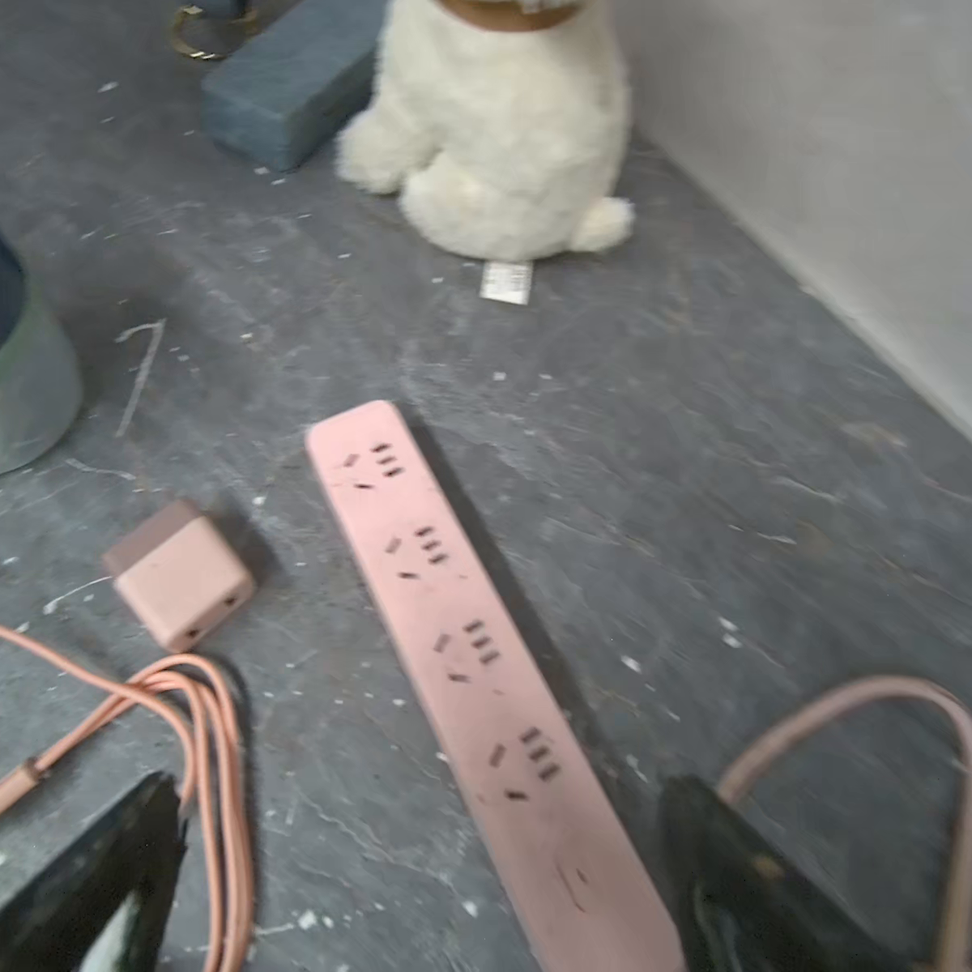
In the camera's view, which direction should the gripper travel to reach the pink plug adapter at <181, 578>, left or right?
left
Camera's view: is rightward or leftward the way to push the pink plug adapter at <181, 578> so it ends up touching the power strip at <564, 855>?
rightward
